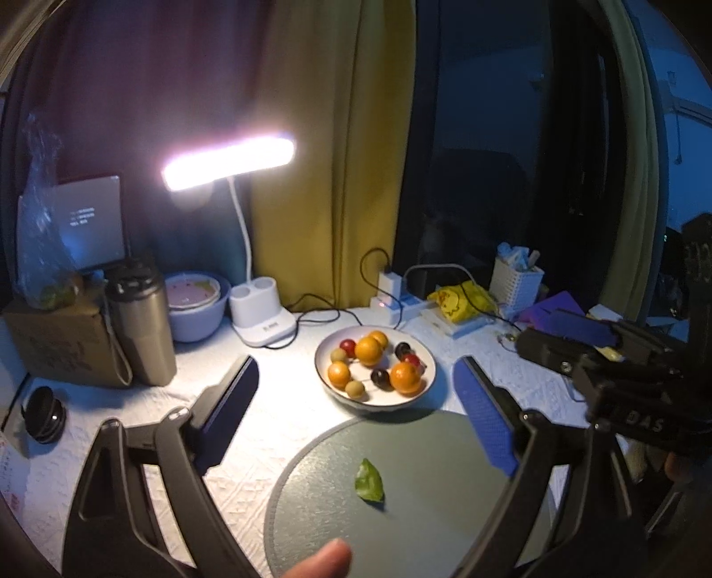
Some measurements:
1. the surface at column 315, row 79 further than 100 mm from cam
(yes/no)
yes
2. Find the difference in distance from the camera, the surface at column 227, row 315 versus the surface at column 372, row 160.
70 mm
3. The surface at column 335, row 501 is it farther from camera than the surface at column 374, row 382? (yes/no)
no
4. Find the depth of the surface at column 332, row 93.
323 mm
5. If you measured straight from the surface at column 372, row 160 to the surface at column 319, row 364 with a ruler, what would you get?
337 mm
6. Give the depth of the surface at column 319, row 364 relative to the camera.
376 mm
